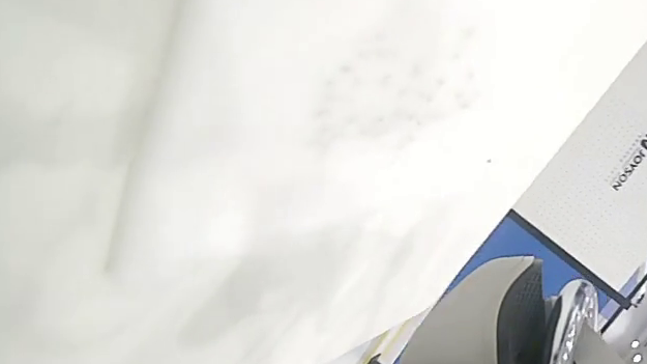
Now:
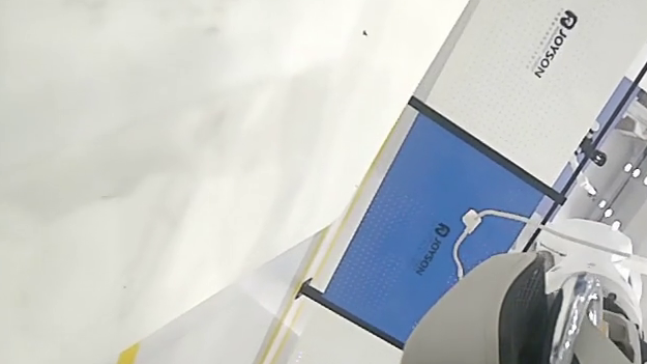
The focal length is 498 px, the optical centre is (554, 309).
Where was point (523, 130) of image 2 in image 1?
[596, 236]
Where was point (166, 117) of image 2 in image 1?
[339, 225]
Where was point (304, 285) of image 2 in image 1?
[373, 360]
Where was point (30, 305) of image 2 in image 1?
[198, 363]
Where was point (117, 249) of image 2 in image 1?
[271, 323]
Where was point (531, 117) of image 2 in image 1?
[605, 225]
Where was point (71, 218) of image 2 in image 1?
[252, 297]
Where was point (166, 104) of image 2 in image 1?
[342, 215]
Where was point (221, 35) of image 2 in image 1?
[393, 167]
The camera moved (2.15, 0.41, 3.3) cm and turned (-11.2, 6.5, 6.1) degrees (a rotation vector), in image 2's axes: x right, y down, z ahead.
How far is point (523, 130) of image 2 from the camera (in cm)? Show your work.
Same point in image 1: (596, 236)
Lens distortion: small
With the camera's turn undone = (596, 236) rotated by (11.2, -6.5, -6.1) degrees = (526, 131)
Disparity in x = 526 − 523 = 3 px, too small to triangulate
Depth by eye ≈ 314.0 cm
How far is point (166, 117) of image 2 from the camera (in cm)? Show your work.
Same point in image 1: (339, 225)
Lens distortion: too large to triangulate
Depth by eye ≈ 23.9 cm
